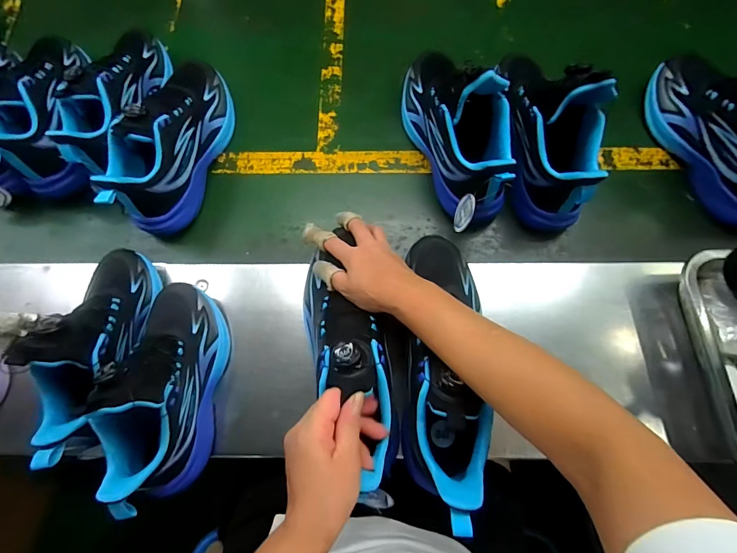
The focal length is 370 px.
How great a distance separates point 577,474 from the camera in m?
0.25

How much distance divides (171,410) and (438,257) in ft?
1.05

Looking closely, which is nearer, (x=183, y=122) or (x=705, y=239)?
(x=183, y=122)

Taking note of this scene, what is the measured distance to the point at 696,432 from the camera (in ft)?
1.46

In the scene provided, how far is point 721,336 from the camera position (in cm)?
43.8

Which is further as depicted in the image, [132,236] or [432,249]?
[132,236]

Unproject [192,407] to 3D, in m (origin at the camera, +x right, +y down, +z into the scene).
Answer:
(-0.187, 0.139, 0.389)

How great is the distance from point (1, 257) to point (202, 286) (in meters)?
0.32

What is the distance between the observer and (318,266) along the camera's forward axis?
1.361 feet

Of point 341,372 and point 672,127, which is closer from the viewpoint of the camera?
point 341,372

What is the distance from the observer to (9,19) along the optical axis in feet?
2.27

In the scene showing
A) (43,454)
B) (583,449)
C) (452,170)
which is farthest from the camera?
(452,170)

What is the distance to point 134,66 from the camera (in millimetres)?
544

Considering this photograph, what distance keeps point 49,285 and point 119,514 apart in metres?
0.34

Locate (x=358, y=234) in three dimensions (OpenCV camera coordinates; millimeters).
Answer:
(-12, -49, 426)

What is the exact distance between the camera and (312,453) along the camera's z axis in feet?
0.92

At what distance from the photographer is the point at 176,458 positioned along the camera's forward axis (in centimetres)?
36.6

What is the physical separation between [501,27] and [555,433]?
2.295ft

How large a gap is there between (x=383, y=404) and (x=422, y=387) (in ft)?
0.13

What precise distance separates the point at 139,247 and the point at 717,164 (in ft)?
2.73

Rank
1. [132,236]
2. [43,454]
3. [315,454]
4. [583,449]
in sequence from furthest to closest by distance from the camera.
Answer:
[132,236], [43,454], [315,454], [583,449]

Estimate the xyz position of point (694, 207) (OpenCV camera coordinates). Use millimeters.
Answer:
(494, -105, 557)

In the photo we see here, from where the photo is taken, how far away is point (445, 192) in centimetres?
51.5
